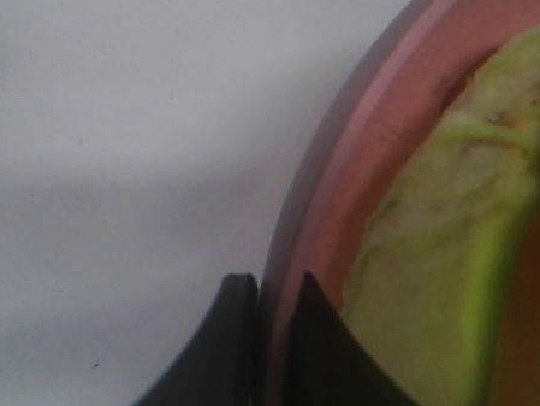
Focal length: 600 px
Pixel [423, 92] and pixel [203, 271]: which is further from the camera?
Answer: pixel [203, 271]
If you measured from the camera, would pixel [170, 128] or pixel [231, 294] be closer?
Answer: pixel [231, 294]
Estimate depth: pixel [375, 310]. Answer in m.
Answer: 0.121m
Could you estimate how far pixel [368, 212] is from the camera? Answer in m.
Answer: 0.121m
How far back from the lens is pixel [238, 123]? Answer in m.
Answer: 0.263m
